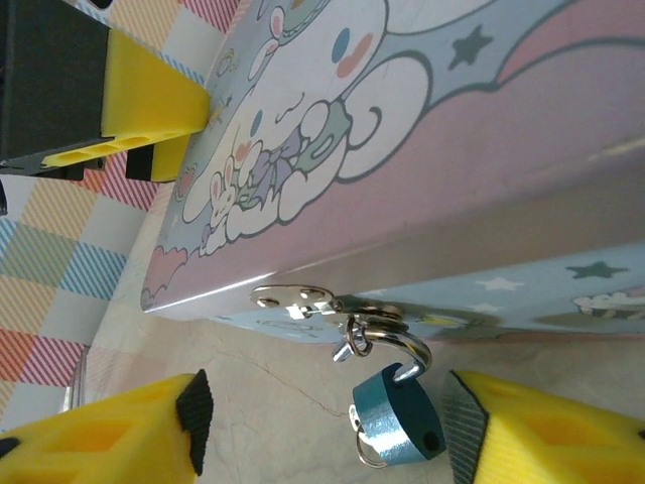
Q: What's the length of the vector from the padlock at pixel (395,417) to pixel (141,249) (cm)? A rough figure will do. Digits only.
A: 56
Q: Compare the depth of the padlock at pixel (395,417) and the silver hasp at pixel (294,296); which is closer to the camera?
A: silver hasp
Q: pixel (110,240) or pixel (168,332) nearer to camera
A: pixel (168,332)
Q: From where the camera is, is pixel (136,205) the more distant one compared to pixel (220,156)? True or false?
A: True
Q: Quick one: how much further out is pixel (141,249) than pixel (79,441) (cm)? A rough figure will do. Digits only.
A: 52
Q: Please give distance of the silver hasp at pixel (294,296) from pixel (79,441). [cm] A rough figure will do. Digits only.
A: 5
Q: What is the distance between the camera and pixel (68,74) (cm)? A rough figure will do. Digits only.
A: 13
